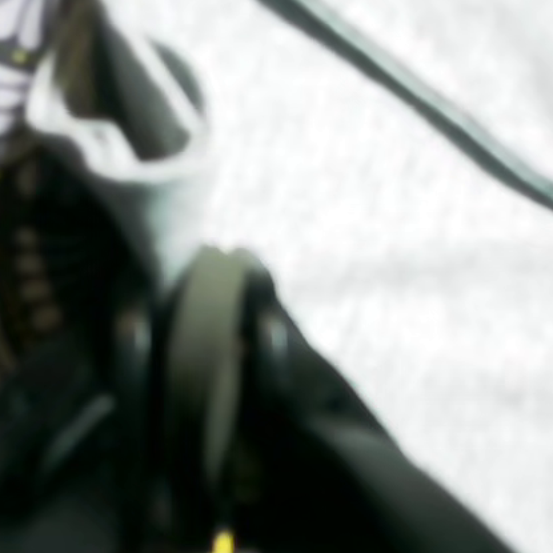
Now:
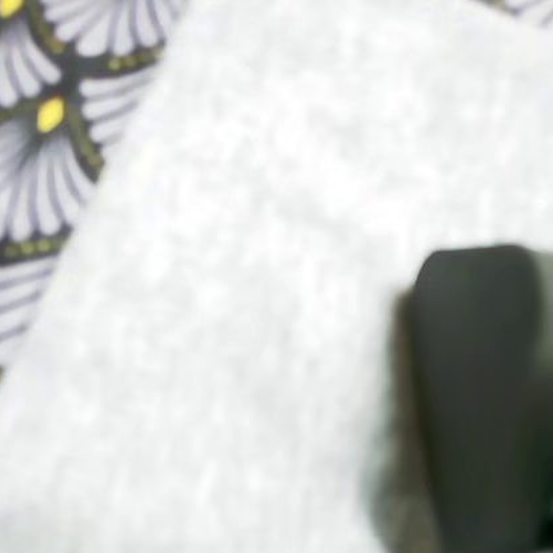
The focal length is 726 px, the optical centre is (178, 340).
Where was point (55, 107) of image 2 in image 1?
out of view
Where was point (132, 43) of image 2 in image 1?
out of view
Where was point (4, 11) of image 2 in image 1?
out of view
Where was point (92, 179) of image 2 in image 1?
out of view
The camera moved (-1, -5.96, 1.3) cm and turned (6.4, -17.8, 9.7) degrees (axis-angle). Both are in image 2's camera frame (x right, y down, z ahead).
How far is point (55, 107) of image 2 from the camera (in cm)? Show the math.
Match in image 1: out of view, so can't triangulate
Estimated depth ≈ 13.5 cm
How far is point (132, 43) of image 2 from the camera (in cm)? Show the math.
Match in image 1: out of view, so can't triangulate
Estimated depth ≈ 13.8 cm
